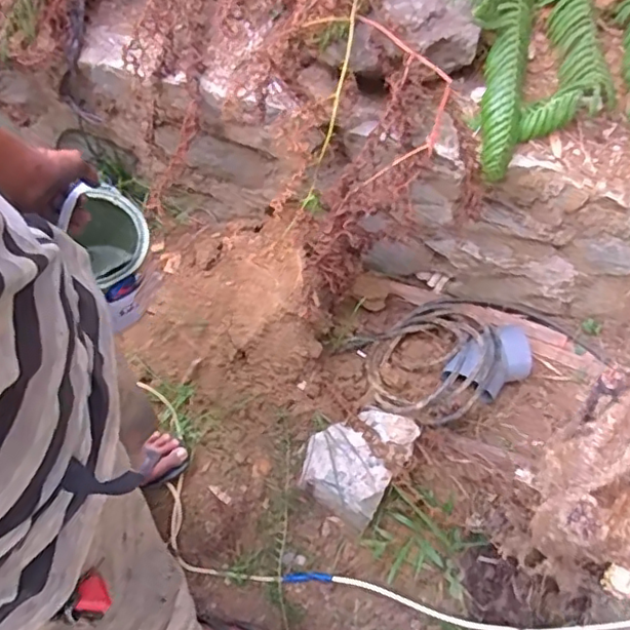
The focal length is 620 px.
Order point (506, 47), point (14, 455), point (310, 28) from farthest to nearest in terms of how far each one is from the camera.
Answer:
point (506, 47) > point (310, 28) > point (14, 455)

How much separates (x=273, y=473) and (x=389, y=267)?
0.537m

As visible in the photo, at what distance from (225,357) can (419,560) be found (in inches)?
22.16

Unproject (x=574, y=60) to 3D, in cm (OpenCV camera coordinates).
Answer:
(45.3, -44.6, 108.2)

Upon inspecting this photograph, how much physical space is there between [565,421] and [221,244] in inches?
33.73

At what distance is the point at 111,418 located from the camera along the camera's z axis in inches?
22.40

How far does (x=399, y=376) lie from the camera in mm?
1383

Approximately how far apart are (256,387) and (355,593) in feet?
1.478

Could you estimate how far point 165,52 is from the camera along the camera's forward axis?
1146mm

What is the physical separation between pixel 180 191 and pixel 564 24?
0.858 meters

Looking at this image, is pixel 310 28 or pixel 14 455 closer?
pixel 14 455

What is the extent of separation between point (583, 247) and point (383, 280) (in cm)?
46.3

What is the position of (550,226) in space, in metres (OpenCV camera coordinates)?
(0.440, -0.166, 1.157)

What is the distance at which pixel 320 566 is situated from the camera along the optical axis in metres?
1.213

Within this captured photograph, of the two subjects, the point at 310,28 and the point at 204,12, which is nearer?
the point at 310,28

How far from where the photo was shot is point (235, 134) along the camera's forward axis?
1.210 meters

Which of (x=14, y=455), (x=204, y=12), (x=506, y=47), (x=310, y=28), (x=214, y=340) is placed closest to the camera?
(x=14, y=455)

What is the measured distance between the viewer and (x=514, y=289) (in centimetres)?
136.0

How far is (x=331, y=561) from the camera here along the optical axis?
3.977 ft

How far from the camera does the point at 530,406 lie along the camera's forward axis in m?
1.334

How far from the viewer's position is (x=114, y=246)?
1.059 meters

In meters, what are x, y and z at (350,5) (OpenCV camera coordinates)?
(0.055, -0.478, 0.956)

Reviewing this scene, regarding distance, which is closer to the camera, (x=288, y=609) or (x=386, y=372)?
(x=288, y=609)
